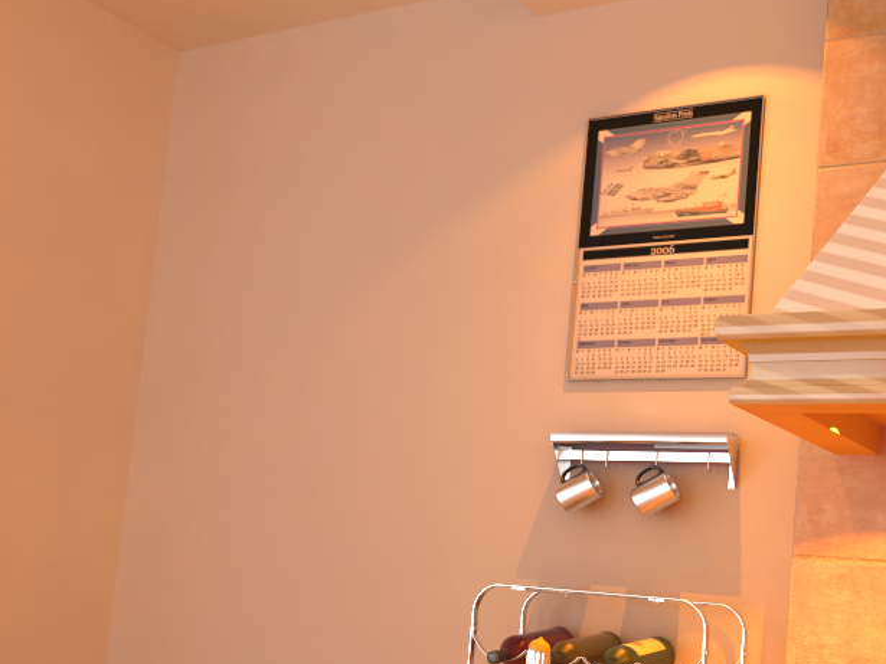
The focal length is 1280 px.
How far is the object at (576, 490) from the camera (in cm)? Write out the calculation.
Endpoints: (557, 500), (596, 477)
Actual size ≈ 9.7 cm
Size in the image = √((596 - 557)² + (500 - 477)²) = 45 px
Distance from the camera = focal length · actual size / size in the image = 1280 · 9.7 / 45 = 275.9 cm
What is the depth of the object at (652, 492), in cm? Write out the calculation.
Endpoints: (632, 500), (673, 479)
Actual size ≈ 9.5 cm
Size in the image = √((673 - 632)² + (500 - 479)²) = 46 px
Distance from the camera = focal length · actual size / size in the image = 1280 · 9.5 / 46 = 264.3 cm
